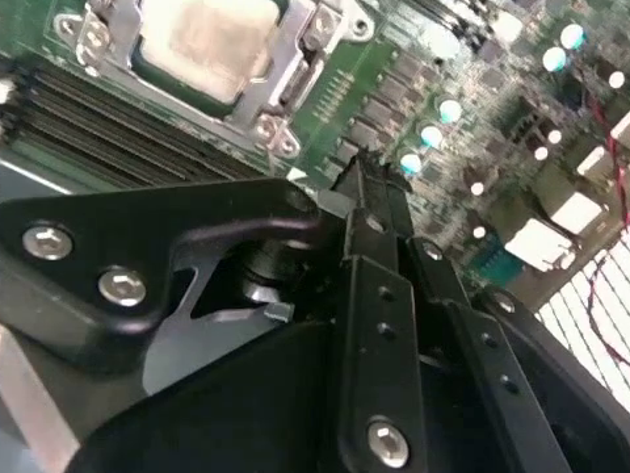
Operator: Let me know the depth of point (45, 70). I need it in metres. Tell me briefly.
Robot: Point (45, 70) appears at a camera distance of 0.20 m.
Operator: quick q: point (294, 199) under 0.27 m from the cam? Yes or no?
Robot: Yes
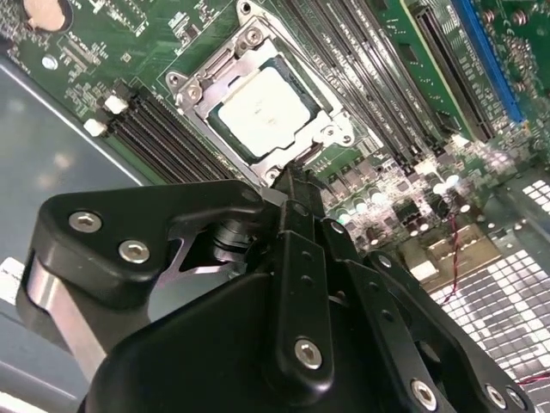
Operator: Let me know the depth of point (371, 87). I need it in metres. Tell me briefly.
Robot: Point (371, 87) appears at a camera distance of 0.20 m.
Operator: quick q: point (51, 366) under 0.2 m from the cam? Yes or no?
Robot: Yes
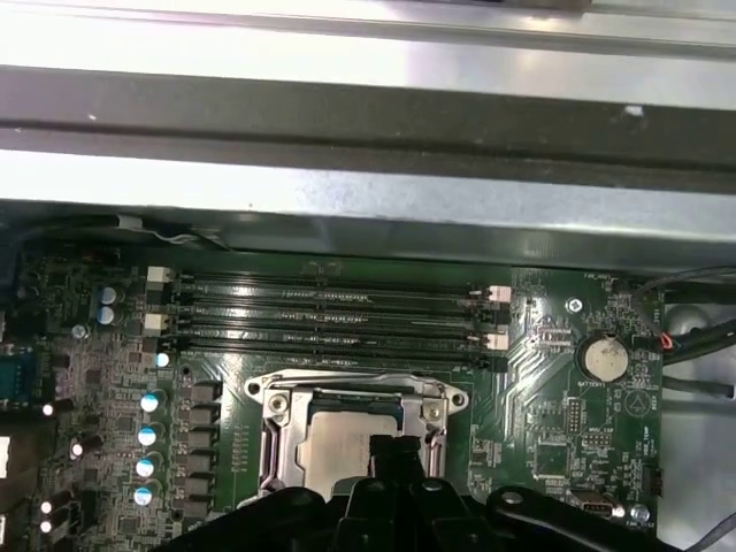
Operator: Let me know the depth of point (526, 194). I need it in metres. Tell me briefly.
Robot: Point (526, 194) appears at a camera distance of 0.06 m.
Operator: quick q: point (727, 227) under 0.13 m from the cam? Yes or no?
Robot: Yes
